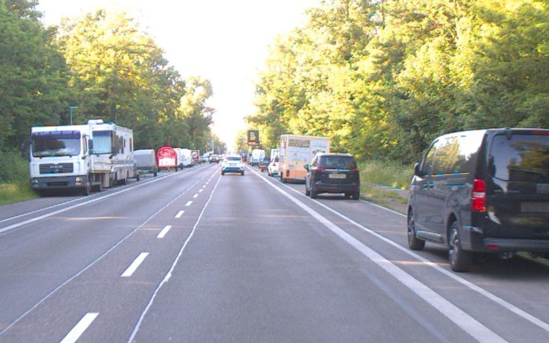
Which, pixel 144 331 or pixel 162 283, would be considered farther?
pixel 162 283

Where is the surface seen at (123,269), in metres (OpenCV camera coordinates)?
(-2.02, 1.25, 13.20)

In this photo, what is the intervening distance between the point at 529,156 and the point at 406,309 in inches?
148

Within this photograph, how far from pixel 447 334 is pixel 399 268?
5117 millimetres

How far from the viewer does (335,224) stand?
2297cm

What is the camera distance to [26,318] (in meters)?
9.30

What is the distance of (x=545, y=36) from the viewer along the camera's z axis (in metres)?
27.0

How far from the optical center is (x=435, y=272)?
13.5 m

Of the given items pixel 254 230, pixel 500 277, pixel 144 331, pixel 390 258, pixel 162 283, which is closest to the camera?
pixel 144 331

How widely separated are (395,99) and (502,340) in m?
44.3

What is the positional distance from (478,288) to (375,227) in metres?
10.3

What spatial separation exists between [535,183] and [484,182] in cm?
65

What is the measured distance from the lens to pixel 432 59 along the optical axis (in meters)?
48.5

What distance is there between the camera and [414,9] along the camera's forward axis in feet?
162

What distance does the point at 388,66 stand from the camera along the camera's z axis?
2304 inches

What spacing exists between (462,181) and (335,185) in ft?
75.7

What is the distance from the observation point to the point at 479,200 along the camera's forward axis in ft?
42.6

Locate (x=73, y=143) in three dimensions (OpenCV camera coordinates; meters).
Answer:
(-8.41, -1.12, 41.29)

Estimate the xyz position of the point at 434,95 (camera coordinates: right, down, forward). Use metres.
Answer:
(7.93, -3.61, 49.01)

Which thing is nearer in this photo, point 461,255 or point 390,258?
point 461,255

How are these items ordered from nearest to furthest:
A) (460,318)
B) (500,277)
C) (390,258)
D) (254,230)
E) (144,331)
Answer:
(144,331) → (460,318) → (500,277) → (390,258) → (254,230)

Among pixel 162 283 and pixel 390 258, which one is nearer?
pixel 162 283

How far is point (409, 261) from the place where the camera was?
48.7 ft
